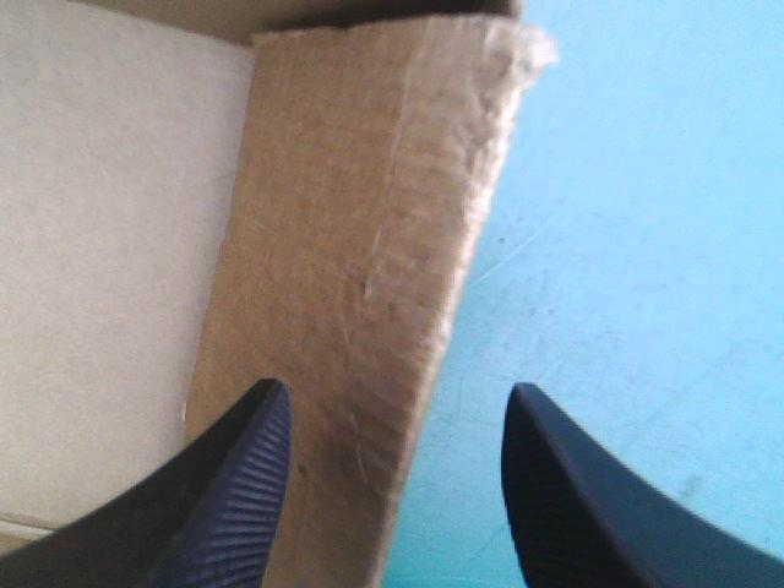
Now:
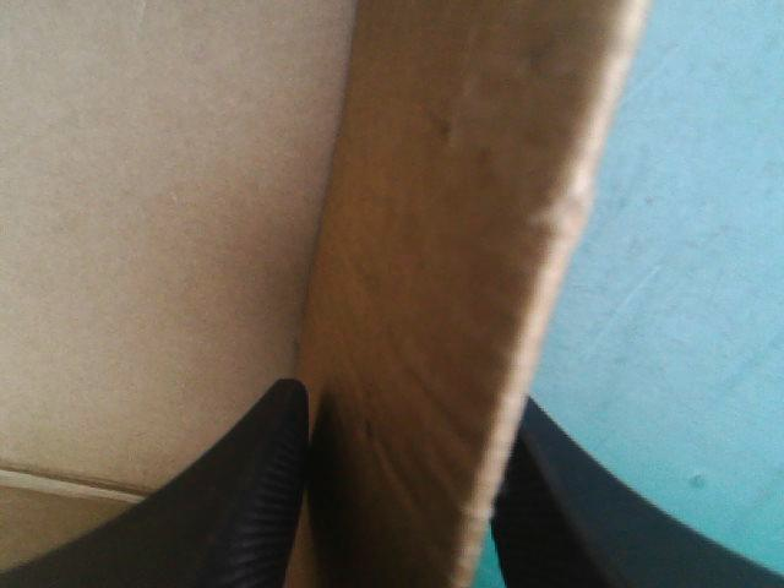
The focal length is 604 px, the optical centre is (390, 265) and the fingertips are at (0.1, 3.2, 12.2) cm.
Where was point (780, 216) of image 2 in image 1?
[649, 323]
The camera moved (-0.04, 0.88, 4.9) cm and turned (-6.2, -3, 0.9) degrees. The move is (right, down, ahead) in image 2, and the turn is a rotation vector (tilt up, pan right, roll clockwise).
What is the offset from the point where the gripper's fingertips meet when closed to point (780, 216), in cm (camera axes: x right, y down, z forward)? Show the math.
In image 1: (649, 323)
Lens distortion: small
With the camera's turn undone = (649, 323) rotated by (6.2, 3, -0.9) degrees = (687, 254)
Shift in x = 687 - 780 = -93 px
Pixels from centre = 687 - 390 = 297 px
Depth = (focal length * move right - pixels from centre * move ahead) / shift = (604 * (-0.04) - 297 * 4.9) / (-93) = (-24.16 - 1455.3) / (-93) = -1479.46 / (-93) = 15.9 cm
Right of the camera = (x - centre x) * depth / focal length = (780 - 390) * 15.9 / 604 = 10.3 cm
Down from the camera = (y - centre y) * depth / focal length = (216 - 265) * 15.9 / 604 = -1.3 cm
Offset = (right, down, depth) - fingertips = (10.3, -1.3, 15.9) - (0.1, 3.2, 12.2) = (10.2, -4.5, 3.7) cm
Would closing now pinch that exact spot? no
